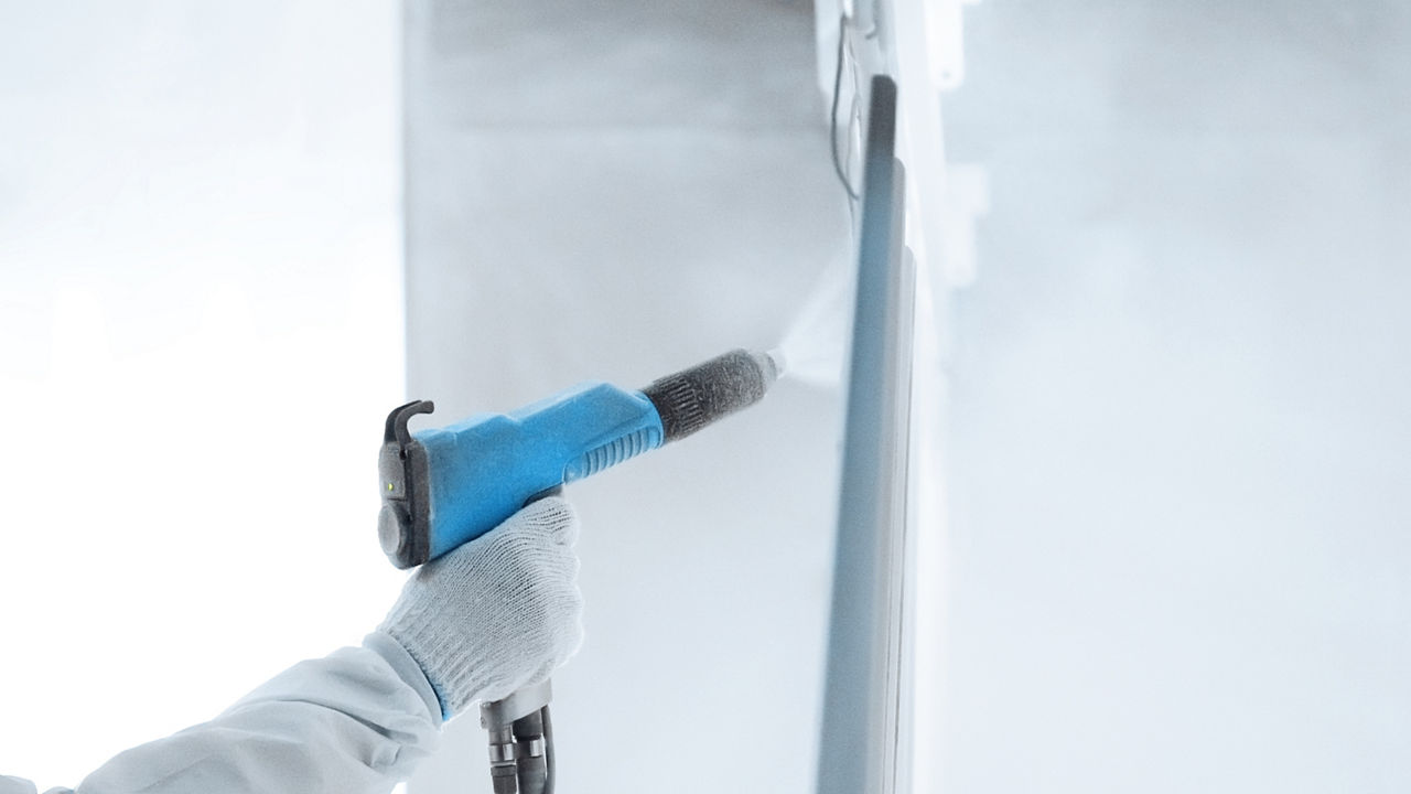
Q1. Next: overall length of the gray nozzle. Answer in centimeters. Format: JSON
A1. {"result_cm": 7.8}

Q2. Need depth of the glove cuff from the camera. Answer in centimeters. Format: JSON
A2. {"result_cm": 88.1}

Q3. Judging by the image, how wide do you think the white knitted glove is in centimeters? Format: JSON
A3. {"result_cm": 8.7}

Q4. I'm curious how wide the gray nozzle is. Answer in centimeters. Format: JSON
A4. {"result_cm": 3.3}

